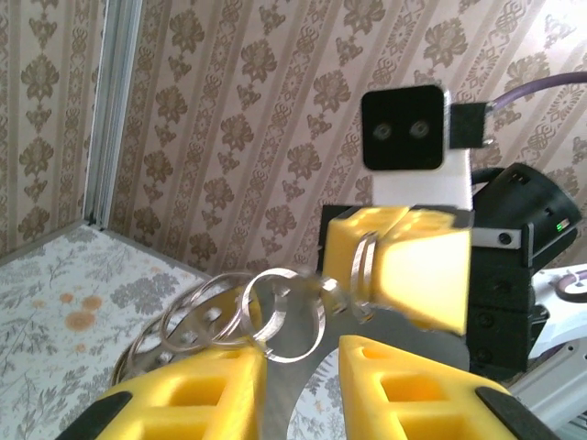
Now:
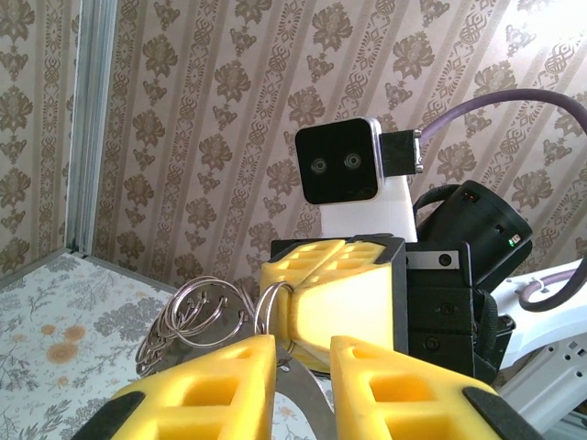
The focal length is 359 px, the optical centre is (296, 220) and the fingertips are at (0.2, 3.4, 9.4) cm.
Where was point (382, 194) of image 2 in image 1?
[444, 167]
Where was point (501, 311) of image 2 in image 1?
[537, 299]
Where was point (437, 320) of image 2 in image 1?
[493, 297]
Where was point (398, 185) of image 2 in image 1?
[459, 159]
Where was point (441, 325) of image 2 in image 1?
[496, 303]
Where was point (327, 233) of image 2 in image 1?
[380, 202]
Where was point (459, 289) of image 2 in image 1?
[518, 269]
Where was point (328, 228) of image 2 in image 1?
[381, 198]
